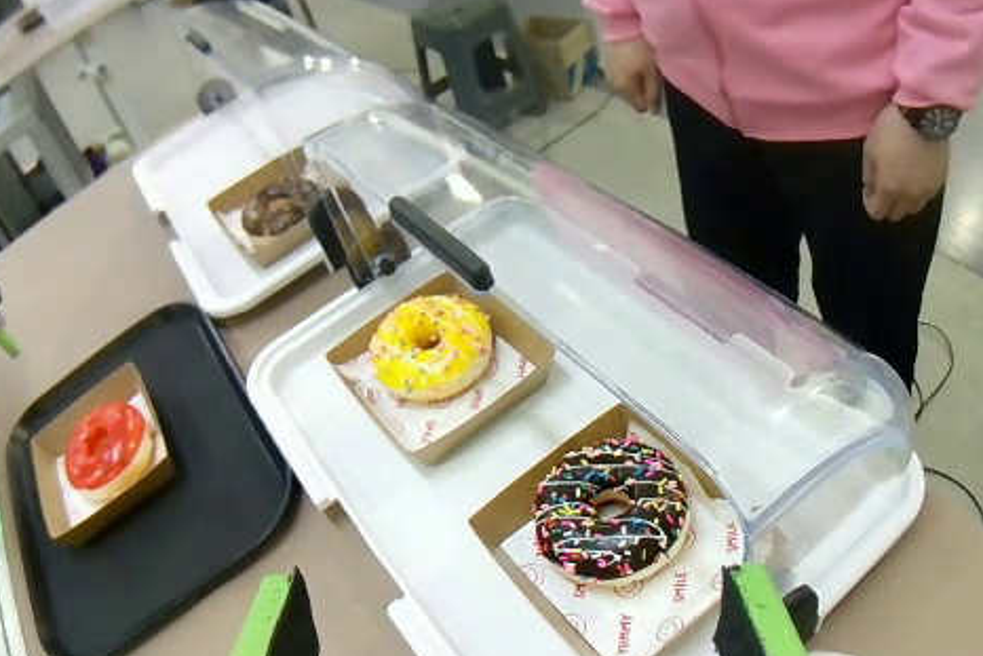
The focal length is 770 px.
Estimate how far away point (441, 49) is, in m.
2.528
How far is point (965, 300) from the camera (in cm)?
165.3
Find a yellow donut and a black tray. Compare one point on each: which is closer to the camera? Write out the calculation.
Yellow donut: at (433, 344), depth ≈ 58.2 cm
Black tray: at (102, 593), depth ≈ 51.0 cm
Depths: 51.0 < 58.2
Closer: black tray
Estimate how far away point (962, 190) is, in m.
1.915
